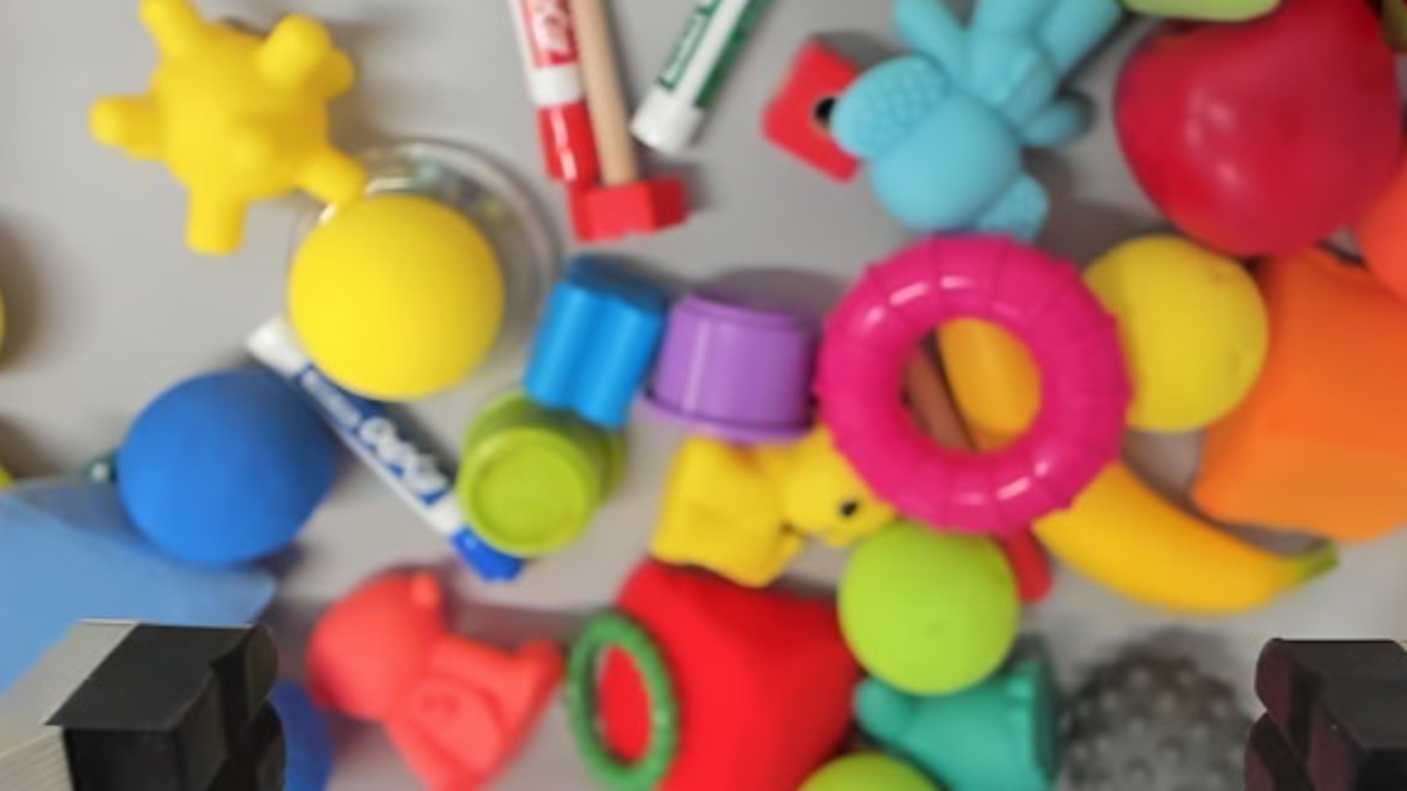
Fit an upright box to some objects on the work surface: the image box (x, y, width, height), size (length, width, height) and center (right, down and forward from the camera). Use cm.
1. purple cup: [648, 294, 170, 150], [5.1, 3.9, 4.6], [1.0, -1.3, 40.0] cm

